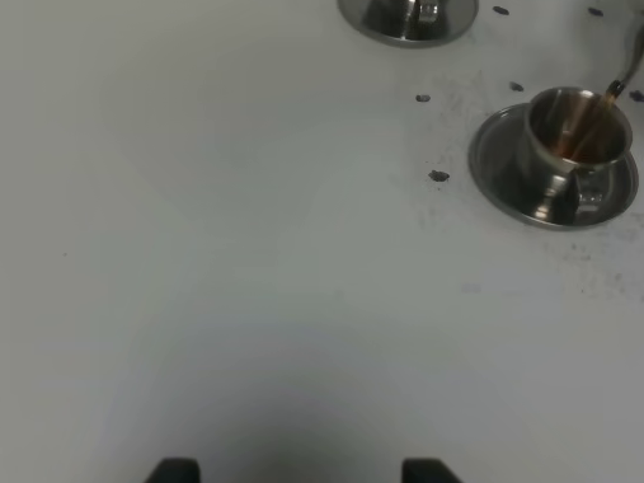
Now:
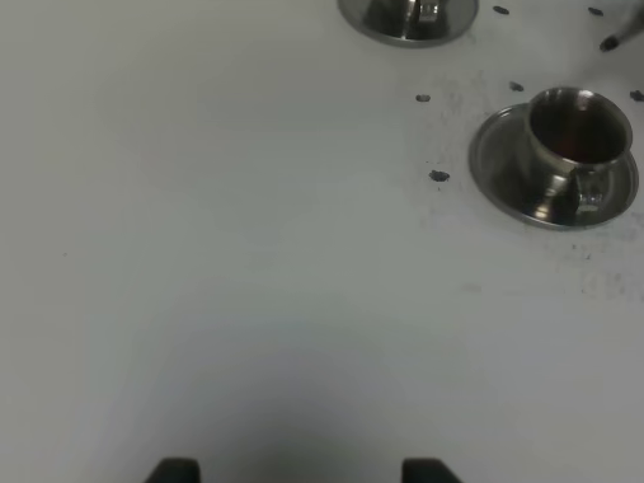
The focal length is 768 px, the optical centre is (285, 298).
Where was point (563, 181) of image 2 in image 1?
[563, 181]
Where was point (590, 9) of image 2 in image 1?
[589, 9]
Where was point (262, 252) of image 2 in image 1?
[261, 252]
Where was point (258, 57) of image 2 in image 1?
[257, 58]
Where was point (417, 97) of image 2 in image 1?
[416, 97]
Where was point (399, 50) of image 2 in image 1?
[399, 50]
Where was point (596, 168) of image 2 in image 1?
[596, 168]
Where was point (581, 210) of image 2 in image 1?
[580, 210]
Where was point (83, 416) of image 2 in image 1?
[82, 416]
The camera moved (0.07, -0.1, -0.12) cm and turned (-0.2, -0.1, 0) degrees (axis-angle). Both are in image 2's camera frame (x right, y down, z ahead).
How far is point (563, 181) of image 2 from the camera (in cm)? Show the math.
Same point in image 1: (563, 181)
Lens distortion: small
Corrected for the turn = (563, 181) rotated by (0.2, 0.1, 0) degrees = (565, 178)
Parallax in y = 178 − 181 = -3 px, too small to triangulate
Depth by eye ≈ 41.8 cm
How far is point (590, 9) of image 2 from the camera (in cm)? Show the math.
Same point in image 1: (589, 9)
Lens distortion: small
Corrected for the turn = (589, 9) rotated by (0.2, 0.1, 0) degrees = (591, 6)
Parallax in y = 6 − 9 = -3 px, too small to triangulate
Depth by eye ≈ 53.7 cm
